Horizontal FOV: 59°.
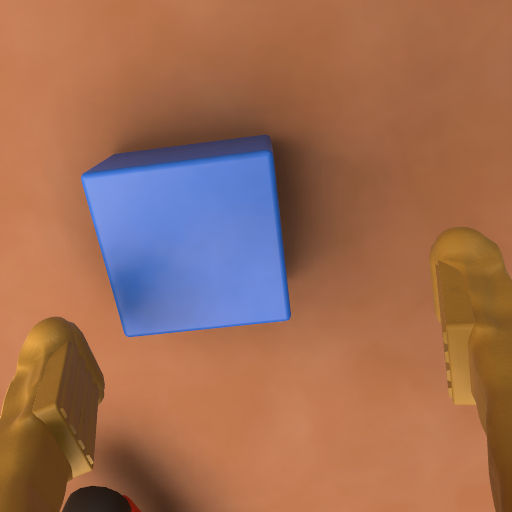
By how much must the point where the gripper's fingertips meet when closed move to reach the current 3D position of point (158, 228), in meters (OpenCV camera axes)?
(-0.031, -0.026, 0.011)

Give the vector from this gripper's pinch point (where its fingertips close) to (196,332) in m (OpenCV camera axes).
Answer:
(-0.026, 0.016, 0.064)

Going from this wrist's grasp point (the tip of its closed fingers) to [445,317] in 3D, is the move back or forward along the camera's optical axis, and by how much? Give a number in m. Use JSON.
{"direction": "back", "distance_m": 0.040}

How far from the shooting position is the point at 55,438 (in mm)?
103

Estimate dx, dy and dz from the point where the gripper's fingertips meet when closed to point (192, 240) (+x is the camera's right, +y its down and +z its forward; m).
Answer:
(-0.020, -0.022, 0.012)

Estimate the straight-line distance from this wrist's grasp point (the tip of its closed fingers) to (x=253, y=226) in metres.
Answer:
0.028

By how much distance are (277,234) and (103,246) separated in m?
0.057

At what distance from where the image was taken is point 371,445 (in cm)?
22.3

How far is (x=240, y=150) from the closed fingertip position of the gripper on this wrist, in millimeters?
51

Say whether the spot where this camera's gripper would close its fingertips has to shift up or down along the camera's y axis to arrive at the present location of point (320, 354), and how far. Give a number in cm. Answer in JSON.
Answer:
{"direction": "down", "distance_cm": 2.7}

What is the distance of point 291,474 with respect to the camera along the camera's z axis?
0.231 metres

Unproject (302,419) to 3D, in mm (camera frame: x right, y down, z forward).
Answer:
(22, 78, 217)

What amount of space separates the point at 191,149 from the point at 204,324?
61 millimetres

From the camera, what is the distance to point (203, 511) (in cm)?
24.3

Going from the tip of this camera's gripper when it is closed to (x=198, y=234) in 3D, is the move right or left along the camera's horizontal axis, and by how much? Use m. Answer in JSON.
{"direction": "left", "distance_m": 0.018}

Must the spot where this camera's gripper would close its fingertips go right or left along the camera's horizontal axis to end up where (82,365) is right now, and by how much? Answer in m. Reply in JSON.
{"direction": "left", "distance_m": 0.049}

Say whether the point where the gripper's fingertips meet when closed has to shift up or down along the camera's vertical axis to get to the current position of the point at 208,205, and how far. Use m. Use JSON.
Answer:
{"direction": "up", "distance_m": 0.033}

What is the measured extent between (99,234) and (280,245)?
0.192ft

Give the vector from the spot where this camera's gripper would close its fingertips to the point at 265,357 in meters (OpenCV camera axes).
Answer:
(0.004, 0.028, 0.069)

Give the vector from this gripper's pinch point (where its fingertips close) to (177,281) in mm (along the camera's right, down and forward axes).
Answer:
(-26, -9, 18)
